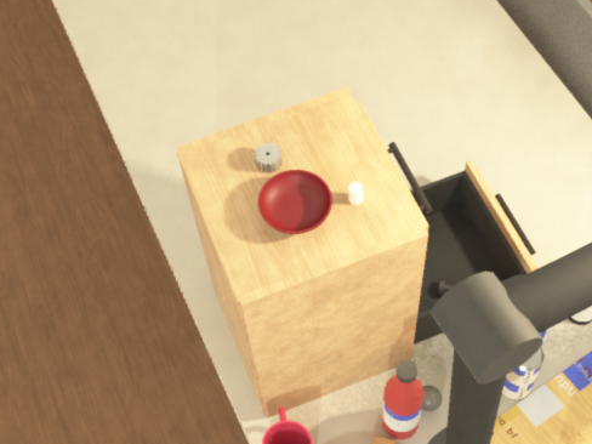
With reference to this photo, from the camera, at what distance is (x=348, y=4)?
207.3 centimetres

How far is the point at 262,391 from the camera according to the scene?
1515 mm

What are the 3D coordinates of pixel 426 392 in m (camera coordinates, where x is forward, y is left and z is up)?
(1.588, -0.211, -0.276)

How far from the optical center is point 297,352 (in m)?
1.441

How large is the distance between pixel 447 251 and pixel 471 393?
70.3 cm

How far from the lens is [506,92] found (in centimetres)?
193.4

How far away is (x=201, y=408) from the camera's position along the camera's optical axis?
244.8cm

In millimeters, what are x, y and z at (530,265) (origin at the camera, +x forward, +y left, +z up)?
(1586, -379, -69)

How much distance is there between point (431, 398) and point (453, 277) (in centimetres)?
23.8

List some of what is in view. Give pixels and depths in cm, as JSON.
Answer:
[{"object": "bottle", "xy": [403, 402], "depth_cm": 146.1}, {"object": "gear", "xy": [268, 158], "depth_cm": 133.0}]

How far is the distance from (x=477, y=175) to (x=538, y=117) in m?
0.302

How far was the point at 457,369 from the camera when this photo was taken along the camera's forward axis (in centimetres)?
103.1

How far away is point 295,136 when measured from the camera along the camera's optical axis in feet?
4.501

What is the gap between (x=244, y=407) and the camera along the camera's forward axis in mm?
1634
